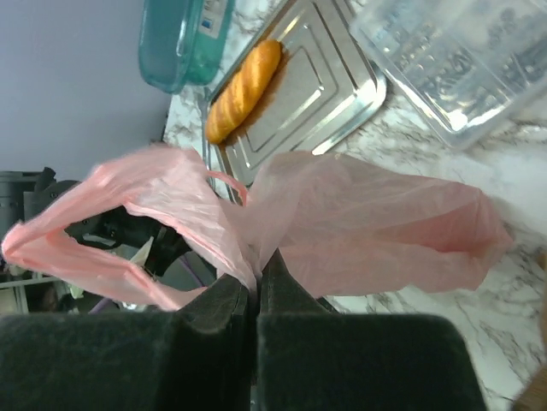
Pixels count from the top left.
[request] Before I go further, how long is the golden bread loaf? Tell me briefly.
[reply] 21.5 cm, roughly.
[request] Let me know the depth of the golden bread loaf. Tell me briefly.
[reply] 57.4 cm from the camera.
